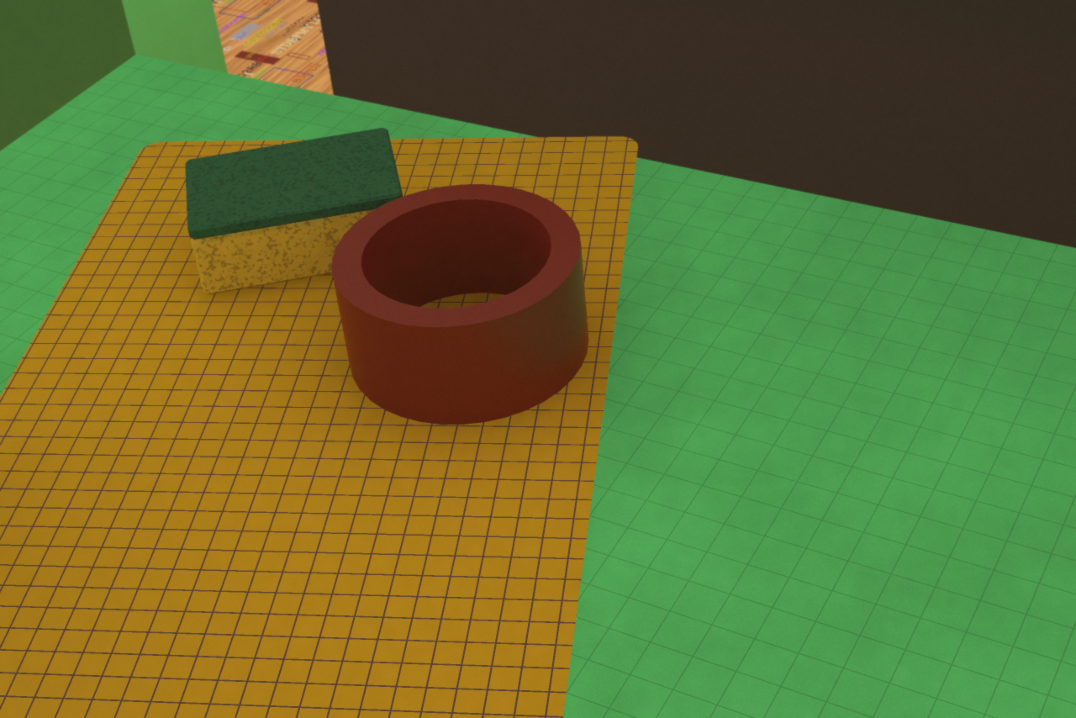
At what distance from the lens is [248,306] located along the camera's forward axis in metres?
0.73

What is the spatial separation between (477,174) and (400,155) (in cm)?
4.5

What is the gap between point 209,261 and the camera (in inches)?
28.82

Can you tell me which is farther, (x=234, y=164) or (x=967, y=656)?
(x=234, y=164)

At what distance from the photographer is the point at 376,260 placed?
2.265 feet

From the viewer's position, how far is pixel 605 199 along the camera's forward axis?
77.9cm

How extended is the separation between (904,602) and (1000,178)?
423 millimetres

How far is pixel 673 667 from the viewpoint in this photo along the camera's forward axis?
0.55m

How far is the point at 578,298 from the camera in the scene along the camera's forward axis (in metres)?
0.67

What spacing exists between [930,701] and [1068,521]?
99 millimetres

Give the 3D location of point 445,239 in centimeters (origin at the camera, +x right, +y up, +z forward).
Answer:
(-3.9, 5.1, 71.0)

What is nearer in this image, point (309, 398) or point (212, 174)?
point (309, 398)

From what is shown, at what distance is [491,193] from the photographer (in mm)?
701

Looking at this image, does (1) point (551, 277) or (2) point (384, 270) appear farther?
(2) point (384, 270)

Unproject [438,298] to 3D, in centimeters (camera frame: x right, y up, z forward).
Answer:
(-4.3, 2.6, 72.7)

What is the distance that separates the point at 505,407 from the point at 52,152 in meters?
0.33

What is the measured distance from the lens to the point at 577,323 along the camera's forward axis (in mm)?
669
